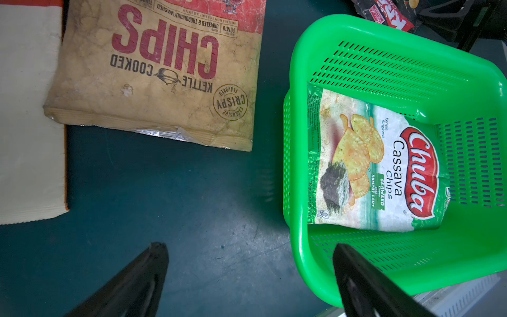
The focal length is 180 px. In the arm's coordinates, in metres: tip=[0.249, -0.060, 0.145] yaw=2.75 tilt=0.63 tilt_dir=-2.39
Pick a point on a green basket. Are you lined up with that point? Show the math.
Green basket: at (299, 68)
Where the gripper would land, going straight down: (219, 207)
Error right in the picture ≈ 0.057 m
Error up in the picture ≈ 0.127 m
Picture right, in the arm's axes = (cos(yaw), sin(yaw)) = (cos(2.75), sin(2.75)) = (-0.924, 0.382)
Picture up, in the arm's axes = (-sin(yaw), cos(yaw)) = (-0.382, -0.924)
Move = error right × picture right + error up × picture up = 0.057 × (-0.924, 0.382) + 0.127 × (-0.382, -0.924) = (-0.101, -0.096) m
Goal = tip + move = (0.249, -0.060) + (-0.101, -0.096) = (0.148, -0.156) m
Distance to move = √((-0.101)² + (-0.096)²) = 0.139 m
Lined up (within 0.02 m)? 0.139 ≥ 0.02, so no
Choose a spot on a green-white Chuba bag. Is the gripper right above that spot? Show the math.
Green-white Chuba bag: at (384, 170)
Where the gripper would land, going straight down: (219, 207)
Error right in the picture ≈ 0.250 m
Error up in the picture ≈ 0.044 m
Picture right, in the arm's axes = (cos(yaw), sin(yaw)) = (cos(2.75), sin(2.75)) = (-0.924, 0.382)
Picture up, in the arm's axes = (-sin(yaw), cos(yaw)) = (-0.382, -0.924)
Move = error right × picture right + error up × picture up = 0.250 × (-0.924, 0.382) + 0.044 × (-0.382, -0.924) = (-0.248, 0.055) m
Goal = tip + move = (0.249, -0.060) + (-0.248, 0.055) = (0.001, -0.005) m
Distance to move = √((-0.248)² + 0.055²) = 0.254 m
Lined up (within 0.02 m)? 0.254 ≥ 0.02, so no
